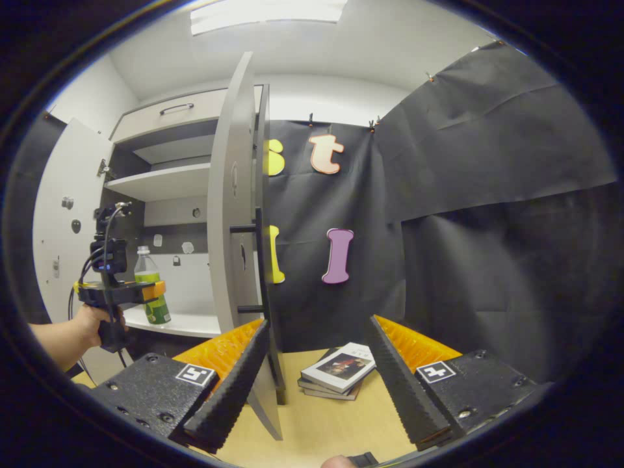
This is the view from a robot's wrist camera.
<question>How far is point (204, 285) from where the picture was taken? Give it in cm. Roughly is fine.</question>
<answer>I'd estimate 64 cm.</answer>
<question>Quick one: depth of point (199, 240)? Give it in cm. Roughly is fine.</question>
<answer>65 cm from the camera.</answer>
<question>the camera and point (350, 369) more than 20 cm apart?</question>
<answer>yes</answer>
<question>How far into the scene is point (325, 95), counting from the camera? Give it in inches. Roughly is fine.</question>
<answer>Estimated at 45 in.</answer>
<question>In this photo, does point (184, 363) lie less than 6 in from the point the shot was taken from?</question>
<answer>yes</answer>
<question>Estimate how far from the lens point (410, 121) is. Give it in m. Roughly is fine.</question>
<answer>0.73 m from the camera.</answer>
